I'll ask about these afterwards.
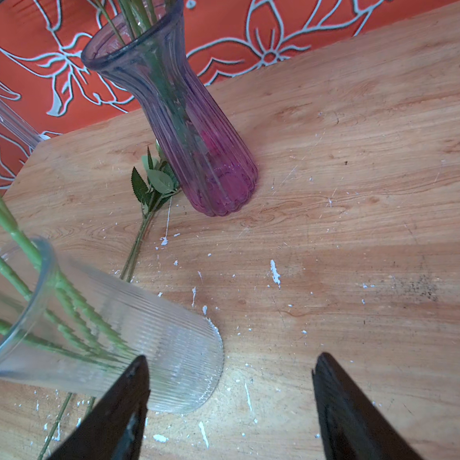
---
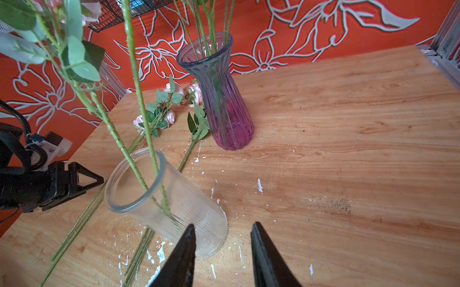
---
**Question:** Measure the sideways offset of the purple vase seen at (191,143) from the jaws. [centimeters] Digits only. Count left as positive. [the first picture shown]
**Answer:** +4.2

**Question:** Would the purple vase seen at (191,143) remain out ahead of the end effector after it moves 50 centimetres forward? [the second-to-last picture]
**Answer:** nope

